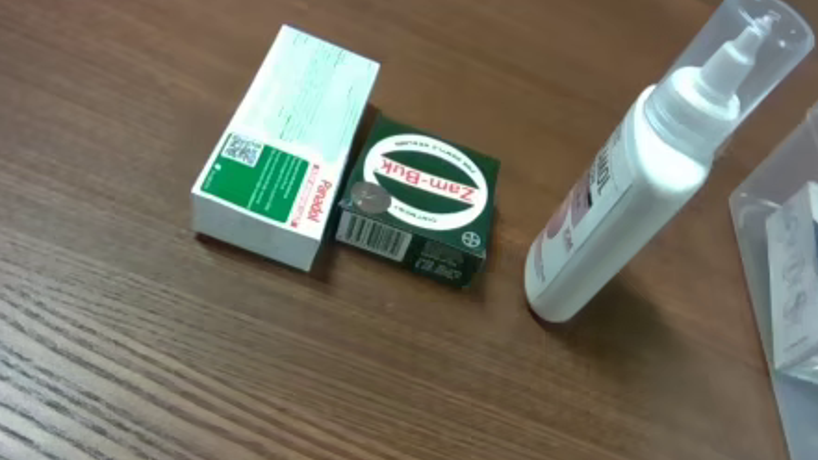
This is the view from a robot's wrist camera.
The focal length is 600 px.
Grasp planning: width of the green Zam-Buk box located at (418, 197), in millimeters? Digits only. 63
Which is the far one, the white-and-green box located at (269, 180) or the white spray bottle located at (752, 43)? white-and-green box
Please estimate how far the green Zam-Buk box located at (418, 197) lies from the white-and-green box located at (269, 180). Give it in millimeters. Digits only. 62
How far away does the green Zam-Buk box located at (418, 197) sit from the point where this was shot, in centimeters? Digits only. 25.7
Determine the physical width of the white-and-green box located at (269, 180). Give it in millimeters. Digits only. 49
